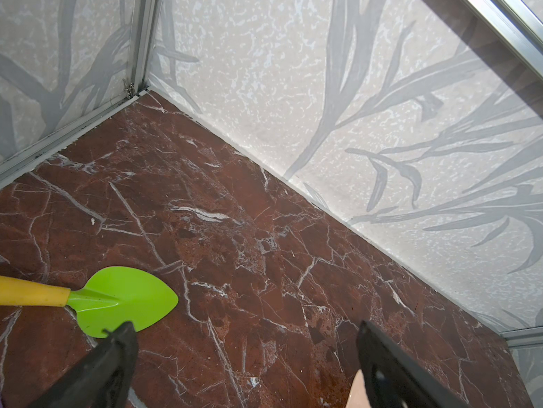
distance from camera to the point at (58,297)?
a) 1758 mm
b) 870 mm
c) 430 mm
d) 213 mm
d
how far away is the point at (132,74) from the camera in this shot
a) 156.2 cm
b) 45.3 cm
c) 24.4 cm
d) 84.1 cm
b
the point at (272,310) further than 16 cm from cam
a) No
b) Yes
b
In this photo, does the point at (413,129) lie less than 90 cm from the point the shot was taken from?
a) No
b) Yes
b
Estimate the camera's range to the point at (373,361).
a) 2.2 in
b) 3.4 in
b
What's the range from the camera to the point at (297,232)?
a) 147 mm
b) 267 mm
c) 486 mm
c
